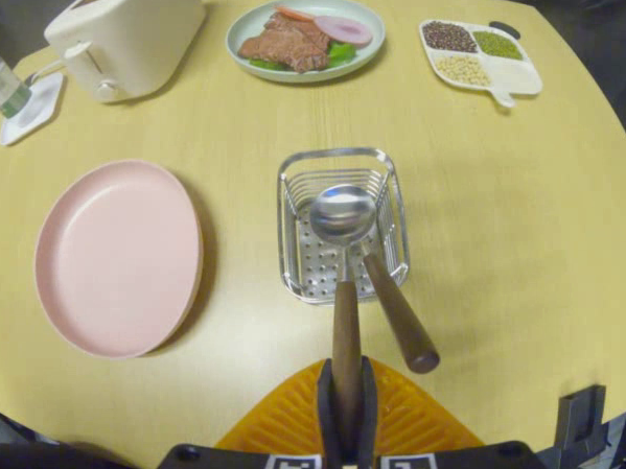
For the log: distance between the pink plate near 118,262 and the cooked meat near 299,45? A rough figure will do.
33 centimetres
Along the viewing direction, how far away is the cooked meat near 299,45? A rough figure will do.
33 centimetres
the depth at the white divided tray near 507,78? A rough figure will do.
37 centimetres
